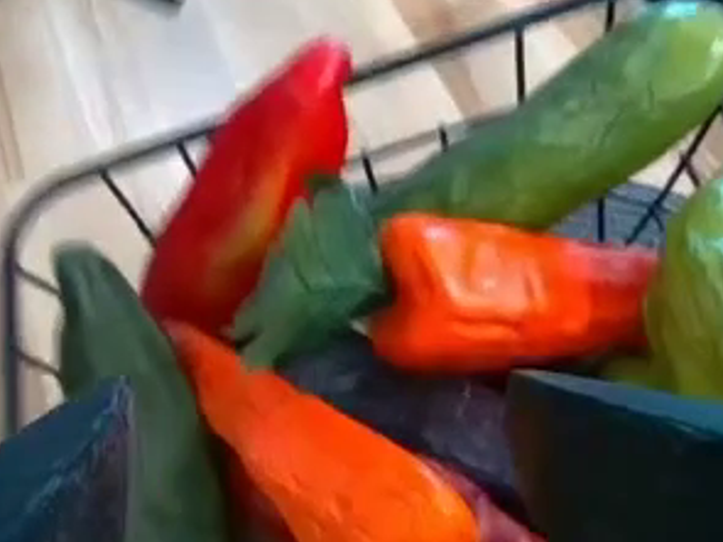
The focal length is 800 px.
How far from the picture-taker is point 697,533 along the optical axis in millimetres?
71

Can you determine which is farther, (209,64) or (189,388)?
(209,64)

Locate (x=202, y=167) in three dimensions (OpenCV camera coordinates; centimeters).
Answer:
(-4.5, -2.9, 22.1)

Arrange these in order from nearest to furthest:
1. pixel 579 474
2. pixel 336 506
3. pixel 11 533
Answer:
pixel 11 533 → pixel 579 474 → pixel 336 506

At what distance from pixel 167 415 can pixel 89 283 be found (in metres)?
0.05

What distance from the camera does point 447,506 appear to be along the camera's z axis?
0.529 feet

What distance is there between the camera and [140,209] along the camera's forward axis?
1.248ft

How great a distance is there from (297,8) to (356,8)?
0.105 ft

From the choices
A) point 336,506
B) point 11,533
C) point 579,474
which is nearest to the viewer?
point 11,533

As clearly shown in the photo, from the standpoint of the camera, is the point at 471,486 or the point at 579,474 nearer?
the point at 579,474

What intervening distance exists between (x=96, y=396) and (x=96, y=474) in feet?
0.04

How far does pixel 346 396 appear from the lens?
192 millimetres

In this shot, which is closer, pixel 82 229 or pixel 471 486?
pixel 471 486

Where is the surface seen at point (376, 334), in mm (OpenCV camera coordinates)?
(3, 15, 192)

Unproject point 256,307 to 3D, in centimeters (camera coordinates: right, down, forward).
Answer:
(-2.6, 0.9, 19.5)

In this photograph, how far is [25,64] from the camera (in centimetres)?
44.0

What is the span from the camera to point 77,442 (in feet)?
0.26

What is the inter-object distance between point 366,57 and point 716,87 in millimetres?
217

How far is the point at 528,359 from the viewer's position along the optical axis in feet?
0.63

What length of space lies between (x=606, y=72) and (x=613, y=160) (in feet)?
0.07

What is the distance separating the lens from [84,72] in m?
0.43

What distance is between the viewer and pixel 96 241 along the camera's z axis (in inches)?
14.84

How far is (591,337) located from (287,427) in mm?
75
